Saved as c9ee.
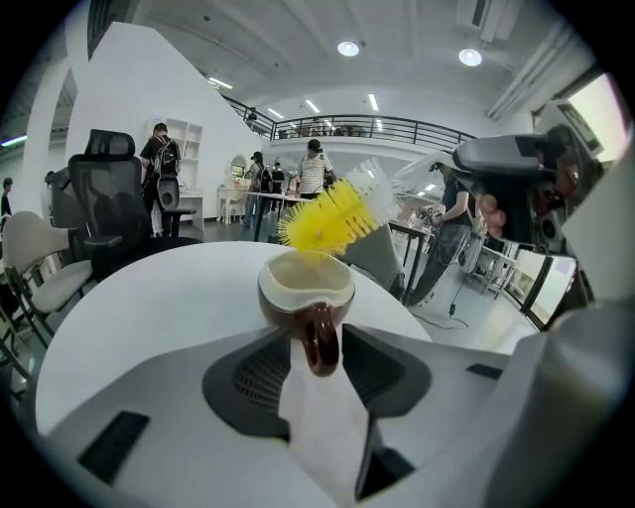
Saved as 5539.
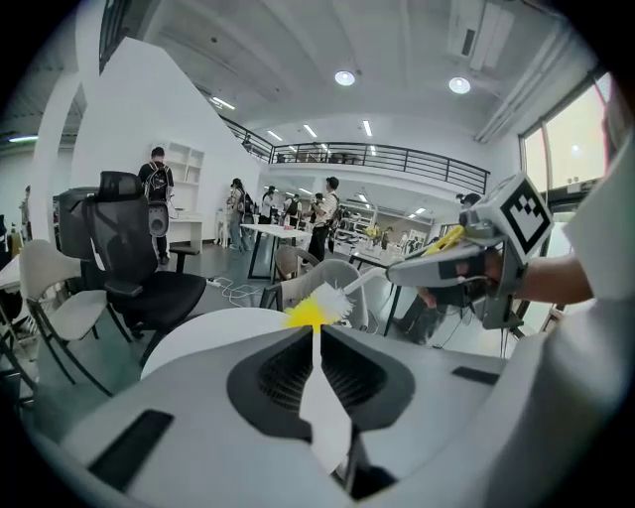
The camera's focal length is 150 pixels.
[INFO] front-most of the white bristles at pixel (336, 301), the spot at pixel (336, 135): the white bristles at pixel (336, 301)
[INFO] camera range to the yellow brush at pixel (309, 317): 0.20 m
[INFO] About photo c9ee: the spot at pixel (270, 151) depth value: 4.91 m
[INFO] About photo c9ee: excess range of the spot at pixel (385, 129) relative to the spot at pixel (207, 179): 1.05 m
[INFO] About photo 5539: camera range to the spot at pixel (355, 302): 0.72 m
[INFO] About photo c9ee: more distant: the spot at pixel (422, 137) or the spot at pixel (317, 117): the spot at pixel (317, 117)
